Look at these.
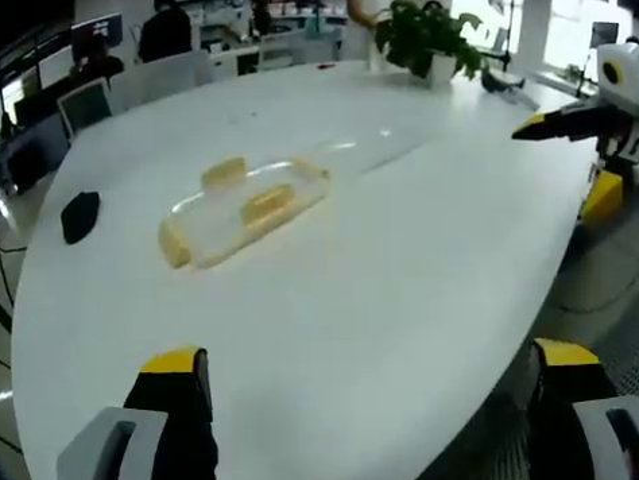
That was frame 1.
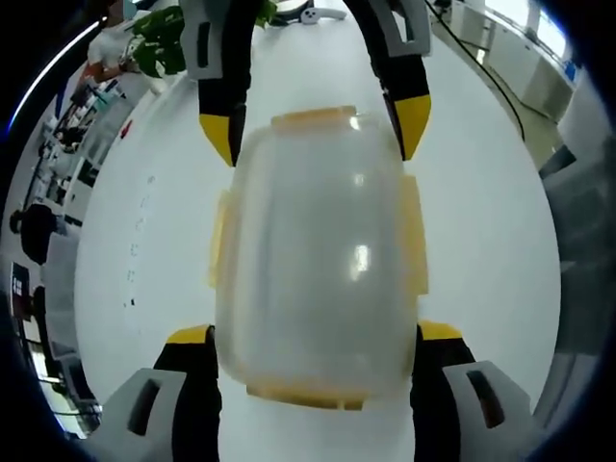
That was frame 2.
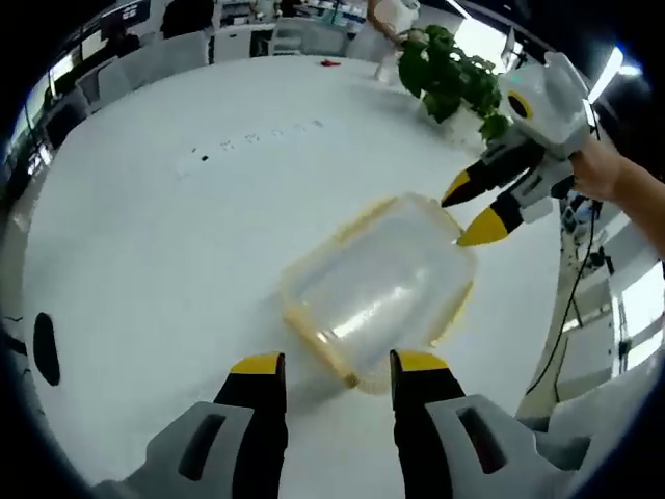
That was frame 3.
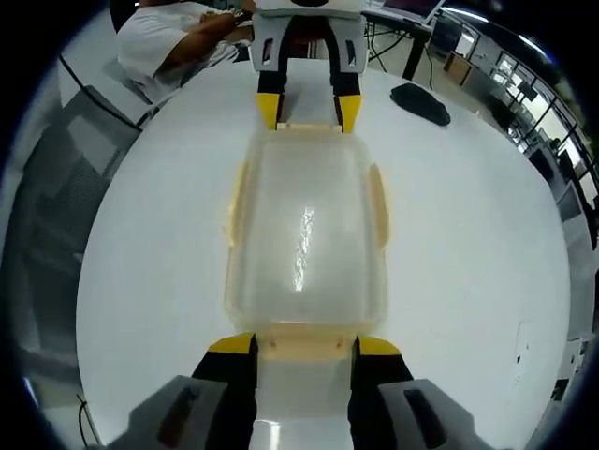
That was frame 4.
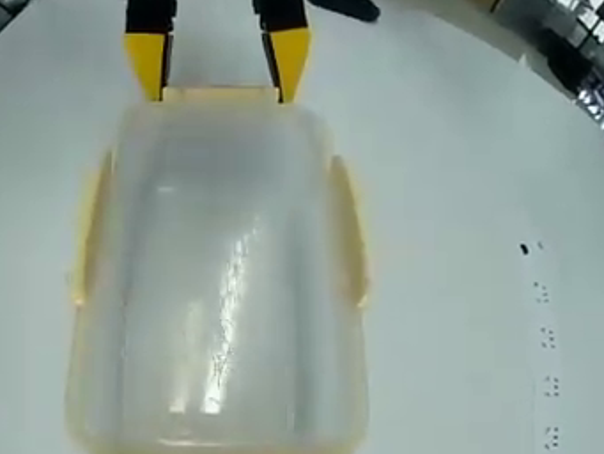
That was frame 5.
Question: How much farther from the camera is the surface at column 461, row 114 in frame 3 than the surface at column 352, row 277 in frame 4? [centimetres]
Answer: 25.9

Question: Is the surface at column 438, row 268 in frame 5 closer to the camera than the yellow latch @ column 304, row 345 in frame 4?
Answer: nope

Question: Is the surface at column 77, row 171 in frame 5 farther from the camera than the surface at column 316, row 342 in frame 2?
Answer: yep

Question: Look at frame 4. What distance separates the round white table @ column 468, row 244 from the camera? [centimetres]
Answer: 14.6

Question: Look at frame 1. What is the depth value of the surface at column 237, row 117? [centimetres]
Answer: 54.9

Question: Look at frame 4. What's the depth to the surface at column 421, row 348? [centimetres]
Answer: 11.7

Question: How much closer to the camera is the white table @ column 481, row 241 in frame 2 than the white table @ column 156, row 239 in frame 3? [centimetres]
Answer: 4.3

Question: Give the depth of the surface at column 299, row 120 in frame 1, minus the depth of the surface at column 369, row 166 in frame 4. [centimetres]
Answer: 34.0

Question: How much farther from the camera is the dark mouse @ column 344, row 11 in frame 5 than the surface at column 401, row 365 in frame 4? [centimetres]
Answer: 39.3

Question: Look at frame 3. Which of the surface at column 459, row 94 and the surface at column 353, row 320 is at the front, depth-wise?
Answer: surface at column 353, row 320

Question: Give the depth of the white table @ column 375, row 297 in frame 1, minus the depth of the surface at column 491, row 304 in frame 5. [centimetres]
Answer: -5.9

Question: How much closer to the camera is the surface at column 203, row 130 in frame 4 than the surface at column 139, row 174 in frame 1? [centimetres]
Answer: 20.0

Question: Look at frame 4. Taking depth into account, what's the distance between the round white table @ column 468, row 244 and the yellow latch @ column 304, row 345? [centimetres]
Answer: 18.1

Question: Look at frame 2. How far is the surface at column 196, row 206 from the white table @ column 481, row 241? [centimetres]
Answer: 30.9

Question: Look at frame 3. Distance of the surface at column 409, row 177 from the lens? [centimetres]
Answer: 34.1

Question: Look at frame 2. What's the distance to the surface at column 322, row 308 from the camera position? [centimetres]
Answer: 12.9

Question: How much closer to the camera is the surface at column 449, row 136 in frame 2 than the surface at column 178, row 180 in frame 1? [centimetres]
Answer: 18.8

